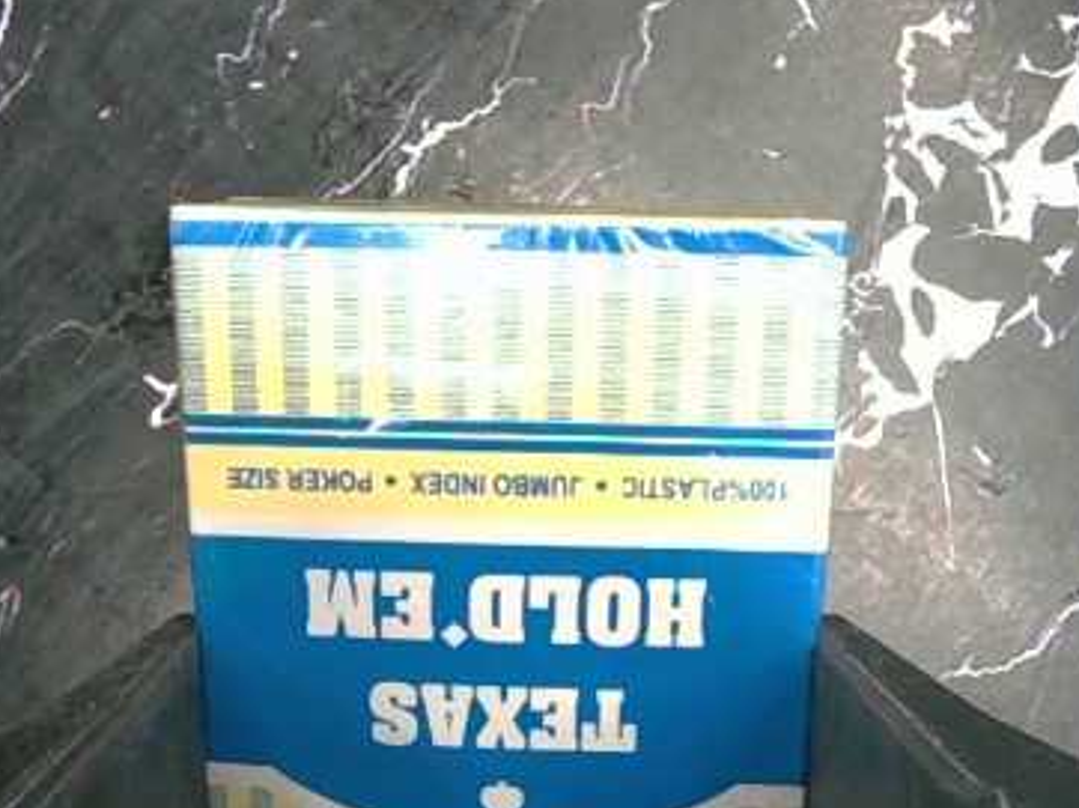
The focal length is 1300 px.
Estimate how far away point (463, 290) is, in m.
0.124
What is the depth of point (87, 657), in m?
0.253
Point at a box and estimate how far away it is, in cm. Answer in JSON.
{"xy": [511, 398], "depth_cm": 12.6}
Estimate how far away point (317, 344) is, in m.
0.126
